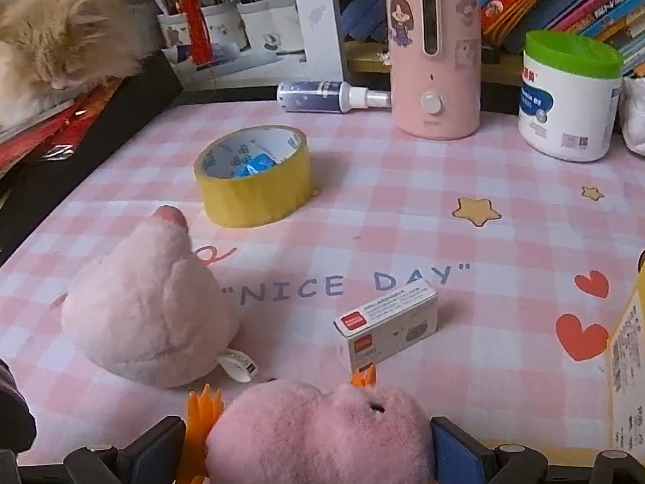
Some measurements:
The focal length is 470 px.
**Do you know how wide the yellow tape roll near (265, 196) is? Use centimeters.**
My estimate is 8.2 cm.

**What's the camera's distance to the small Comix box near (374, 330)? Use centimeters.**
It's about 22.5 cm away.

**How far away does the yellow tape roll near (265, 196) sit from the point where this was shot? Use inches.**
About 12.7 in.

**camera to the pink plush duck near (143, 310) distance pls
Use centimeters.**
20.1 cm.

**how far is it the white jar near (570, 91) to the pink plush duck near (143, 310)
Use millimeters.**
Somewhere around 350 mm.

